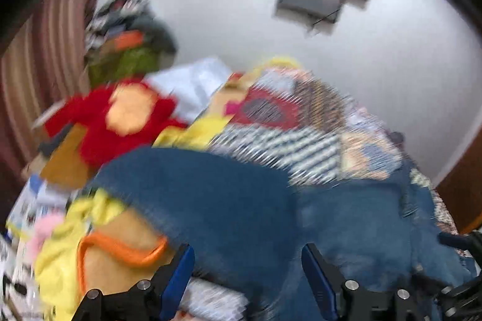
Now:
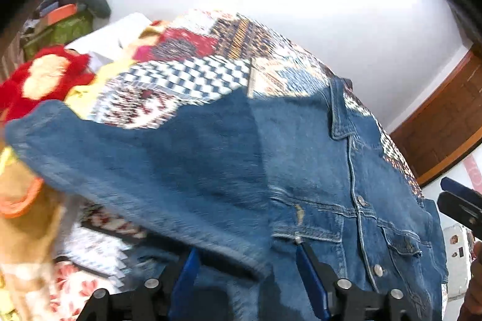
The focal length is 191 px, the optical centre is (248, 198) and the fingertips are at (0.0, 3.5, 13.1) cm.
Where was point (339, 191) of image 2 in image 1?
[402, 260]
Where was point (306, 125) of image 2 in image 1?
[385, 205]
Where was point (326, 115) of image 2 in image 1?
[398, 196]
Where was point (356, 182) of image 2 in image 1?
[416, 252]
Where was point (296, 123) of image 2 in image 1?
[379, 205]
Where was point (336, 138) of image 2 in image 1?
[403, 216]
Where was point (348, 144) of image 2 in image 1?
[411, 220]
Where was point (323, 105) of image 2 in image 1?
[397, 187]
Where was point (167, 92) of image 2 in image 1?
[272, 167]
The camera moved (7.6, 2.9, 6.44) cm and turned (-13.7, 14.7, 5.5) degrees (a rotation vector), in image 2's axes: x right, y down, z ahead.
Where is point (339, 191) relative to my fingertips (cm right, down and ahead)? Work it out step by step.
In image 1: (402, 260)
Lens distortion: too large to triangulate
Depth by eye ≈ 23.1 cm
Right of the camera ≈ 12.0 cm
Down from the camera ≈ -0.9 cm
Offset = (right, down, depth) − fingertips = (12.0, -0.9, 23.1) − (0.0, 3.5, 13.1) = (12.0, -4.4, 10.0) cm
Would the fingertips close on that exact spot? no
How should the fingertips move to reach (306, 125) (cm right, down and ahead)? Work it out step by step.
In image 1: (385, 205)
Lens distortion: too large to triangulate
Depth by eye ≈ 25.3 cm
Right of the camera ≈ 8.3 cm
Down from the camera ≈ -10.6 cm
Offset = (right, down, depth) − fingertips = (8.3, -10.6, 25.3) − (0.0, 3.5, 13.1) = (8.3, -14.1, 12.2) cm
Would the fingertips close on that exact spot? no
